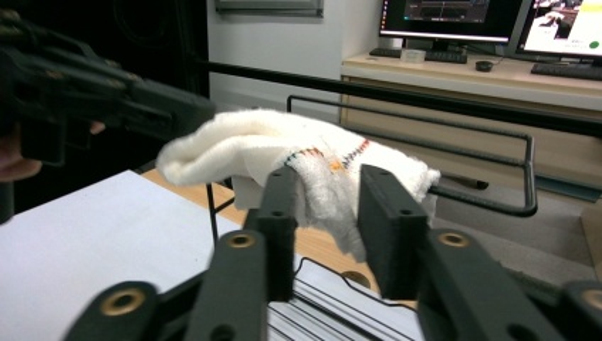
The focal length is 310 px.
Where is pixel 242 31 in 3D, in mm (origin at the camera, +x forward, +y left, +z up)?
(1626, 308, 731)

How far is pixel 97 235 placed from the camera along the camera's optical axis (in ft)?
1.656

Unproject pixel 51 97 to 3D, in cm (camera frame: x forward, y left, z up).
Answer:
(12.4, 10.1, 3.0)

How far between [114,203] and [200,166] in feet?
1.744

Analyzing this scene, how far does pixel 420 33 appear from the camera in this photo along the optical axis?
61.06 inches

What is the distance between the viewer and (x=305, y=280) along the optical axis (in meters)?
0.429

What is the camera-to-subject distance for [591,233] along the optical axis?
1.414m

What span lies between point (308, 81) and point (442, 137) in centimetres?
62.0

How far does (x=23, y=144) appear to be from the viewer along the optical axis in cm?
14.9

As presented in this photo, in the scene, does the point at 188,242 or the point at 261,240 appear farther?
the point at 188,242

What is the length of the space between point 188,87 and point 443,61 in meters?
1.219

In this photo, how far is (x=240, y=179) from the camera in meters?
0.159

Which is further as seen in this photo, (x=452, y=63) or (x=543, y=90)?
(x=452, y=63)

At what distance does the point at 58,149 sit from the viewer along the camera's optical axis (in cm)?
15.2

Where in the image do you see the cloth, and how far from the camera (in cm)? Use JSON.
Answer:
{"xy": [298, 161], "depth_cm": 11.5}

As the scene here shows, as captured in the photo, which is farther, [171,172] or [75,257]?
[75,257]

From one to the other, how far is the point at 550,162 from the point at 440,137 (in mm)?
388

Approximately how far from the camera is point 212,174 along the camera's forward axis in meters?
0.153
